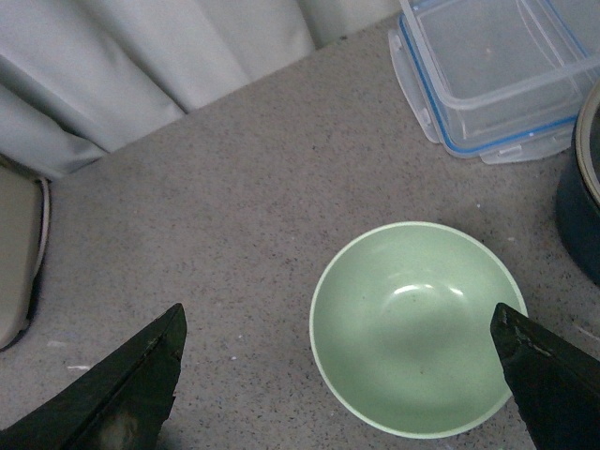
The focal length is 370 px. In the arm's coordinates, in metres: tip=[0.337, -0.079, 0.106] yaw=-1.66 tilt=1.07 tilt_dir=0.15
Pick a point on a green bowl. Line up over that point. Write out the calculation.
Green bowl: at (405, 300)
Where the gripper would land: (421, 387)
Error right in the image ≈ -0.003 m
Error up in the image ≈ 0.063 m
Image right, in the arm's axes = (cos(yaw), sin(yaw)) = (cos(-1.66), sin(-1.66)) = (-0.089, -0.996)
Image up, in the arm's axes = (-sin(yaw), cos(yaw)) = (0.996, -0.089)
Move = error right · image right + error up · image up = -0.003 · (-0.089, -0.996) + 0.063 · (0.996, -0.089) = (0.063, -0.003) m
Goal = tip + move = (0.337, -0.079) + (0.063, -0.003) = (0.400, -0.082) m
Length of the move = √(0.063² + (-0.003)²) = 0.063 m
Lined up before the move (within 0.02 m)? 0.063 ≥ 0.02, so no
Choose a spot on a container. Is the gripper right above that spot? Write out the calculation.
Container: at (499, 74)
Where the gripper would land: (421, 387)
Error right in the image ≈ 0.108 m
Error up in the image ≈ 0.262 m
Image right, in the arm's axes = (cos(yaw), sin(yaw)) = (cos(-1.66), sin(-1.66)) = (-0.089, -0.996)
Image up, in the arm's axes = (-sin(yaw), cos(yaw)) = (0.996, -0.089)
Move = error right · image right + error up · image up = 0.108 · (-0.089, -0.996) + 0.262 · (0.996, -0.089) = (0.251, -0.131) m
Goal = tip + move = (0.337, -0.079) + (0.251, -0.131) = (0.588, -0.210) m
Length of the move = √(0.251² + (-0.131)²) = 0.283 m
Lined up (within 0.02 m)? 0.283 ≥ 0.02, so no
